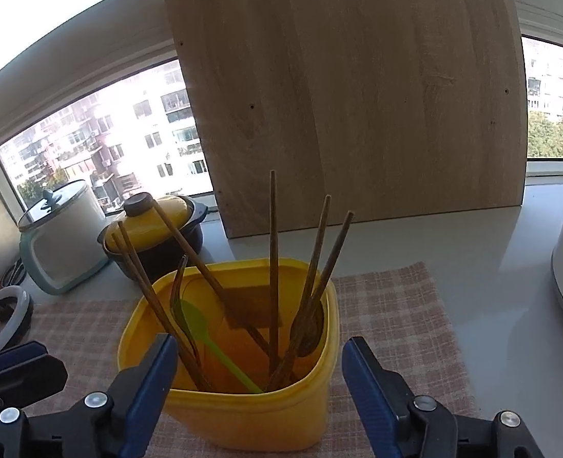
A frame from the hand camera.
The green utensil at (213, 345) has a depth from the camera of 240 mm.
The distance from the green utensil at (213, 345) to point (258, 364) is 70 mm.
distance from point (48, 89) to point (413, 7) is roughly 639 mm
